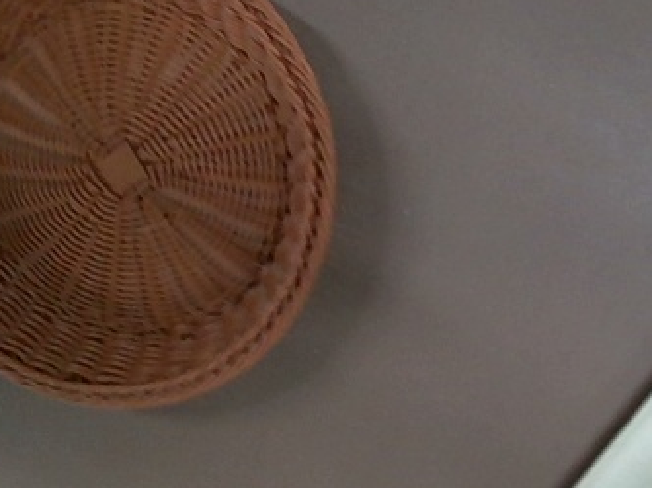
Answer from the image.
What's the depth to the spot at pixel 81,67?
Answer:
0.51 metres
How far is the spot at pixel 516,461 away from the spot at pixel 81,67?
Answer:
0.39 metres
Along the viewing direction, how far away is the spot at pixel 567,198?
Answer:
0.47 metres
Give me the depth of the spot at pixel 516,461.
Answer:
0.50 metres
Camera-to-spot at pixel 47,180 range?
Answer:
0.52 metres
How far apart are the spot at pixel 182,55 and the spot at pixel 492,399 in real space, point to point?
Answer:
0.30 metres
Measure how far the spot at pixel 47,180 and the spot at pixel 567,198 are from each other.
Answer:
0.34 metres
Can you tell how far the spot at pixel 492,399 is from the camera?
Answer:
0.50 metres
